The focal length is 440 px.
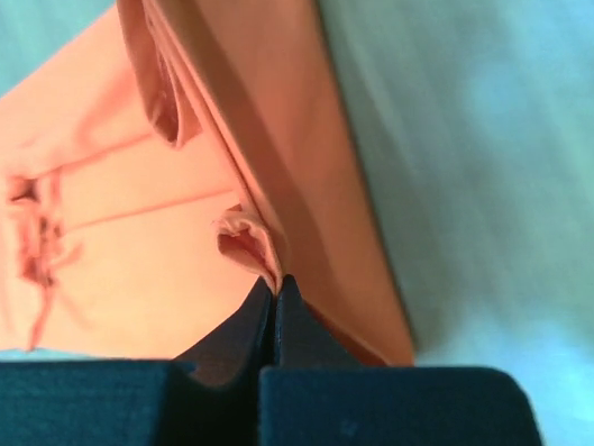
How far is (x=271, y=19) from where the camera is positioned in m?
0.177

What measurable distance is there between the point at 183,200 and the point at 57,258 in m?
0.154

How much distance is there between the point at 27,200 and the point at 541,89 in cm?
36.9

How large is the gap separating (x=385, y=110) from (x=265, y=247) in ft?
0.304

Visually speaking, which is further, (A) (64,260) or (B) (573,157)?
(A) (64,260)

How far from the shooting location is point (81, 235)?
0.343 metres

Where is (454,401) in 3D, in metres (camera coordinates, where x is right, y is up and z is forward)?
(0.011, -0.013, 0.032)

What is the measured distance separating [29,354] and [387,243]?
42.1 cm

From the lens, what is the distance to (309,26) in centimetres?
18.7

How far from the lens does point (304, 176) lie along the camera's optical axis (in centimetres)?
16.8

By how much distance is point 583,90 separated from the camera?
0.488 ft

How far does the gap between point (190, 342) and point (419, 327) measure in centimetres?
15.9

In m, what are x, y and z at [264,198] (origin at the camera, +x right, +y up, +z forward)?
(-0.011, 0.008, 0.143)

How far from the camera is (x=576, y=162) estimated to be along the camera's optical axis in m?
0.153

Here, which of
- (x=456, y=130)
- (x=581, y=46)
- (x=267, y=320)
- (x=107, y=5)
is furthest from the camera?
(x=107, y=5)

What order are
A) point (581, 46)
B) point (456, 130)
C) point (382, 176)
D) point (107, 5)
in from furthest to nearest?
point (107, 5)
point (382, 176)
point (456, 130)
point (581, 46)

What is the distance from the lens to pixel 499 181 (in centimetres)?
16.8

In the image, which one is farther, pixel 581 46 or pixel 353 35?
pixel 353 35

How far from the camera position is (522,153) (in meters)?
0.162

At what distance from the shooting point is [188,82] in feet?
0.488

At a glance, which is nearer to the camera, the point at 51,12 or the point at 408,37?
the point at 408,37

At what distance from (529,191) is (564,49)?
0.162 ft

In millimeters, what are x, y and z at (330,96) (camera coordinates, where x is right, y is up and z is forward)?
(14, 54, 188)
